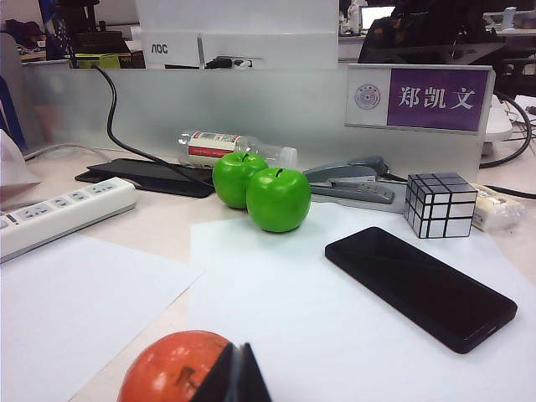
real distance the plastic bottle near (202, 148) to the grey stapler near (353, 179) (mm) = 256
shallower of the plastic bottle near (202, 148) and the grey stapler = grey stapler
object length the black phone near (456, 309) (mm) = 168
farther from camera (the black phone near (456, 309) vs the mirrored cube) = mirrored cube
